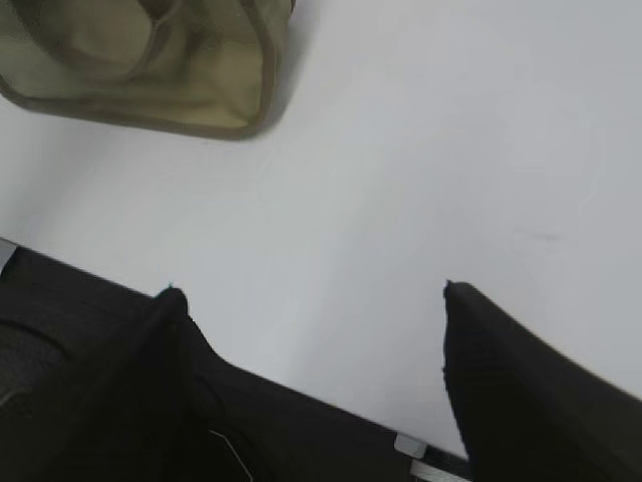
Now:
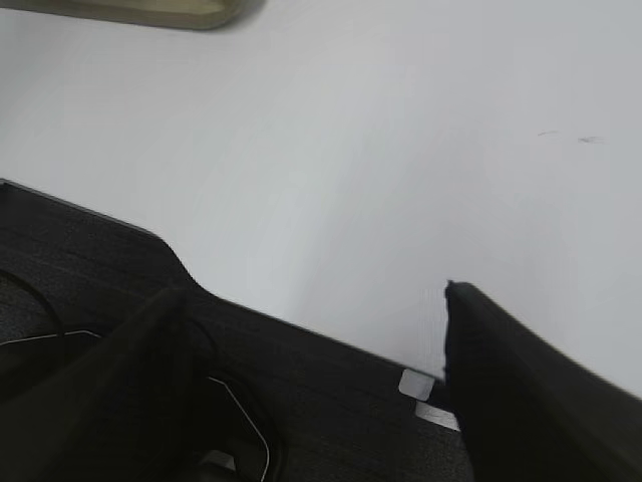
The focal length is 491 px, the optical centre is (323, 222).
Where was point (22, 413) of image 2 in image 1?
on the gripper
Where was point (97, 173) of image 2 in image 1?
[142, 258]
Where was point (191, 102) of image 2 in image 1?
[221, 199]
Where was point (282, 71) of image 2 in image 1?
[297, 174]
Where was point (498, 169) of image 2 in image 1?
[475, 261]
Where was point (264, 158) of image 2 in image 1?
[281, 247]
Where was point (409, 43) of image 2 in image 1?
[402, 153]
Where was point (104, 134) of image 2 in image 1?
[148, 225]
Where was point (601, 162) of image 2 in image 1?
[561, 257]
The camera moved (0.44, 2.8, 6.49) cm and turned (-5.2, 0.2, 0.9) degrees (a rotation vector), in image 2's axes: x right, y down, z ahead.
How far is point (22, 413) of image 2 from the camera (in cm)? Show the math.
Match in image 1: it moves with the camera, so can't triangulate
Depth ≈ 7.1 cm
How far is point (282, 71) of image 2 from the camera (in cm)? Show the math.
Match in image 1: (297, 174)
Lens distortion: small
With the camera's turn undone = (297, 174) rotated by (5.2, -0.2, -0.9) degrees = (294, 129)
Parallax in y = 129 - 71 = 58 px
Pixels from centre = 129 - 222 = -93 px
Depth = (focal length · move down - pixels from centre · move ahead) / parallax = (491 · 2.8 - (-93) · 6.49) / 58 = (1374.8 - (-603.57)) / 58 = 1978.37 / 58 = 34.1 cm
